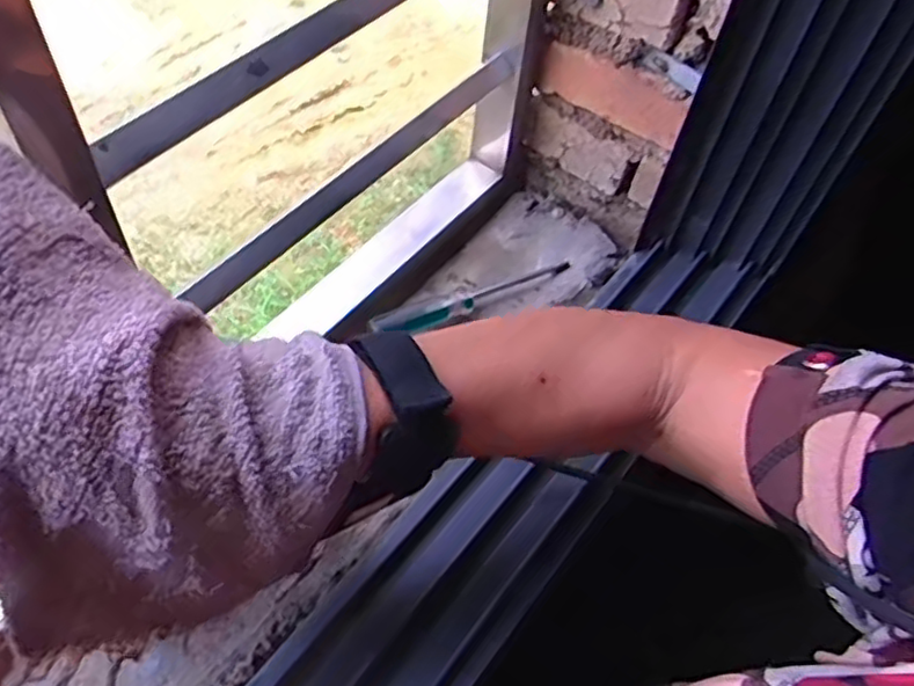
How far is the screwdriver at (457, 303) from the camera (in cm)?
58.9
